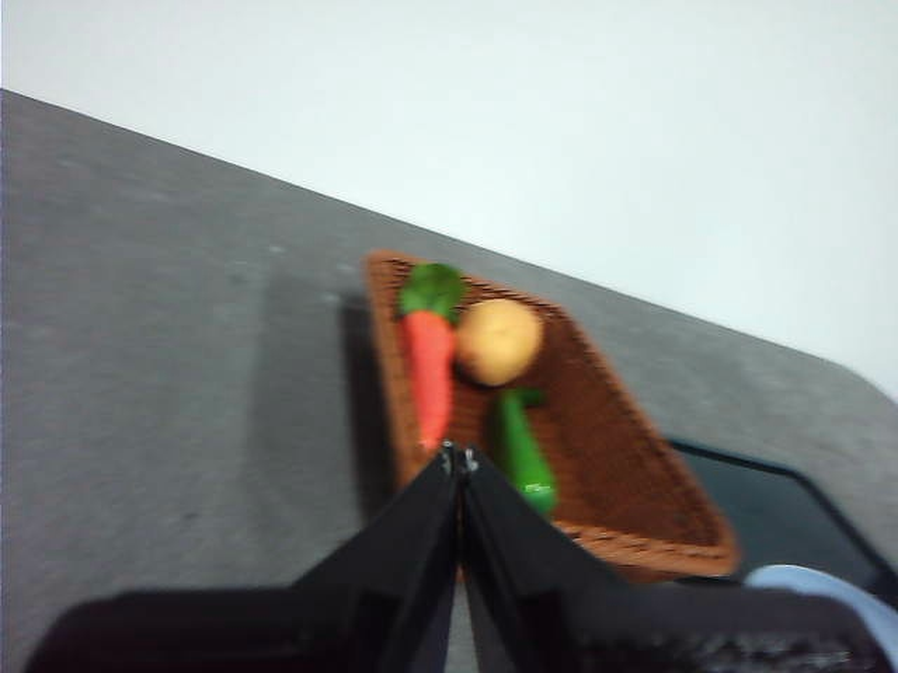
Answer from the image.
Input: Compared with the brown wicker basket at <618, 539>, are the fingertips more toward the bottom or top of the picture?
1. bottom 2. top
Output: 2. top
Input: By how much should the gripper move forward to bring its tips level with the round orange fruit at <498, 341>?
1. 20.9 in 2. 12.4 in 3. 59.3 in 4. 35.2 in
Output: 2. 12.4 in
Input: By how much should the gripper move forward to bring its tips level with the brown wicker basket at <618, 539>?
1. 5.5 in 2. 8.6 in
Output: 1. 5.5 in
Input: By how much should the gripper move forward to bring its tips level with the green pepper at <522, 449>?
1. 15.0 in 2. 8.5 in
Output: 2. 8.5 in
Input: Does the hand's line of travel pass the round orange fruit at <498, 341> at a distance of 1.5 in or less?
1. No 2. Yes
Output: 1. No
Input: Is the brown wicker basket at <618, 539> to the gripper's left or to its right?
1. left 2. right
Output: 2. right
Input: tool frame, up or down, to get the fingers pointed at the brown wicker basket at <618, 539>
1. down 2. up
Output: 1. down
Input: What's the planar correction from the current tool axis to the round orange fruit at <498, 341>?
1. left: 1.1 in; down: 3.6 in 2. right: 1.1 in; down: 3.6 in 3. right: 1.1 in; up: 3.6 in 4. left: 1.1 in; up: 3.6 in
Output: 2. right: 1.1 in; down: 3.6 in
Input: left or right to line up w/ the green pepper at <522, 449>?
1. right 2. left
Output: 1. right
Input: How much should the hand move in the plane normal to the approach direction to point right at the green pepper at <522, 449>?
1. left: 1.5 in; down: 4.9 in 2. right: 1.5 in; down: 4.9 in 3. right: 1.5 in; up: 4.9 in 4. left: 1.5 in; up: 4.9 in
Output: 2. right: 1.5 in; down: 4.9 in
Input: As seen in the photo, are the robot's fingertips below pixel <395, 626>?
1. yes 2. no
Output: 2. no
